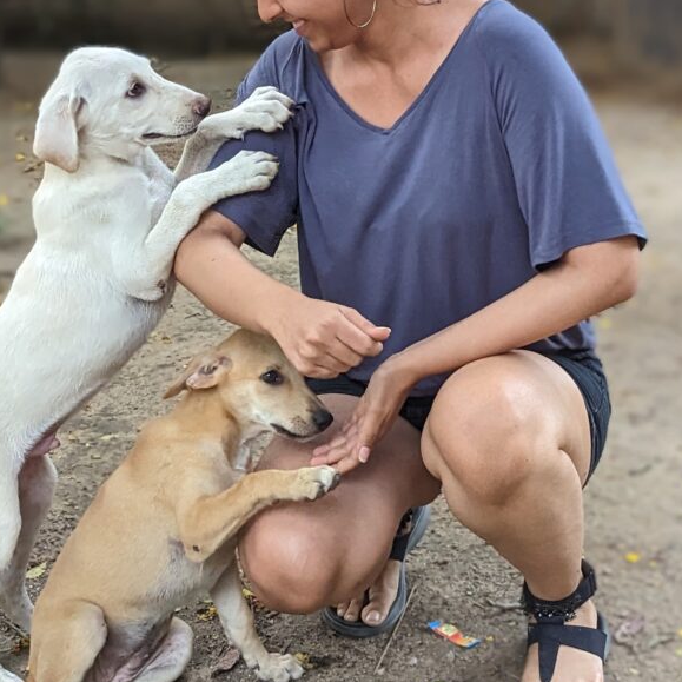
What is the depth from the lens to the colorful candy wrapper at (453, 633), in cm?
299.8
